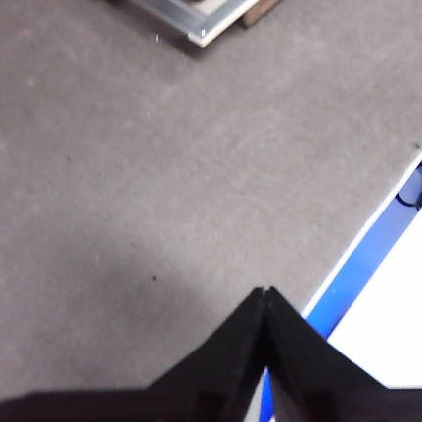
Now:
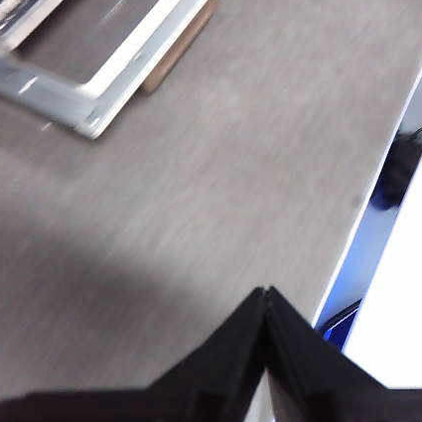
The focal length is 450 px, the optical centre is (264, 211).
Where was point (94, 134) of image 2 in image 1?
[200, 43]
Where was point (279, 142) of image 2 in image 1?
[355, 86]
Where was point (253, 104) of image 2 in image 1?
[337, 51]
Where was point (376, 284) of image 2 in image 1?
[421, 215]
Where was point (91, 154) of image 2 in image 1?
[191, 66]
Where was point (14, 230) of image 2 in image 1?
[117, 113]
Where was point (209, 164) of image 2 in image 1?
[289, 92]
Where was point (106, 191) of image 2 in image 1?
[198, 97]
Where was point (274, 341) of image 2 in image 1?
on the gripper
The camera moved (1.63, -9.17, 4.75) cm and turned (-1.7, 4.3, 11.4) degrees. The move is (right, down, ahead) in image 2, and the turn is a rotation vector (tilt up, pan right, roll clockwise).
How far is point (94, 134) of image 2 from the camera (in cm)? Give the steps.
Same point in image 1: (200, 43)
Lens distortion: small
Without the rotation = (200, 43) rotated by (1.7, -4.3, -11.4) degrees = (130, 45)
Shift in y = 45 - 134 = -89 px
Pixels from centre = 45 - 211 = -166 px
Depth = (focal length * move down - pixels from centre * move ahead) / shift = (450 * (-9.17) - (-166) * 4.75) / (-89) = (-4126.5 - (-788.5)) / (-89) = -3338 / (-89) = 37.5 cm
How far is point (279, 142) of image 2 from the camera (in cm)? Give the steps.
Same point in image 1: (355, 86)
Lens distortion: small
Without the rotation = (355, 86) rotated by (1.7, -4.3, -11.4) degrees = (294, 61)
Shift in y = 61 - 142 = -81 px
Pixels from centre = 61 - 211 = -150 px
Depth = (focal length * move down - pixels from centre * move ahead) / shift = (450 * (-9.17) - (-150) * 4.75) / (-81) = (-4126.5 - (-712.5)) / (-81) = -3414 / (-81) = 42.1 cm
